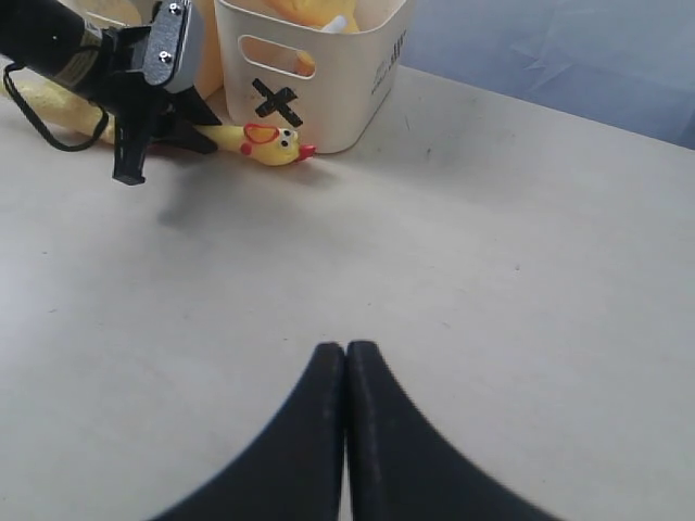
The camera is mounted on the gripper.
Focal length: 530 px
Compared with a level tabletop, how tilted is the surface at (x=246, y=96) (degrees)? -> 86
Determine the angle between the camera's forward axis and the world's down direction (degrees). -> 43
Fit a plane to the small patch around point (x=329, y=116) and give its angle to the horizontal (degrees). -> 83
